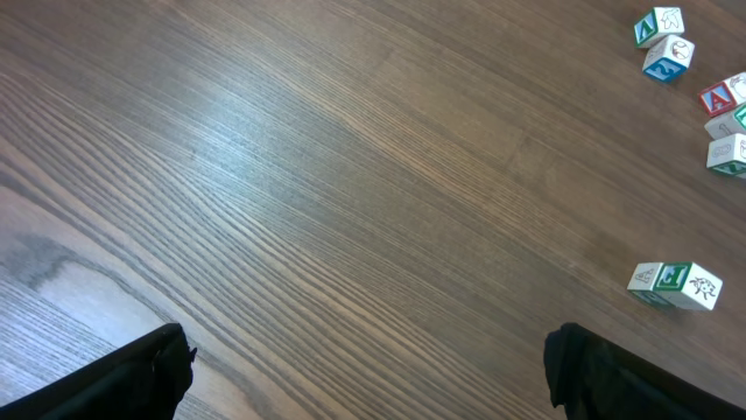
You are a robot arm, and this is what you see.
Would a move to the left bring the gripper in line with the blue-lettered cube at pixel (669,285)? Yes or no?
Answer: No.
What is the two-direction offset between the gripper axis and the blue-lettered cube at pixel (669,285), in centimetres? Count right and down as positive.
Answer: 25.7, 12.9
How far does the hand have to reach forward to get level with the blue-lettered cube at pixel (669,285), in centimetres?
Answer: 19.3
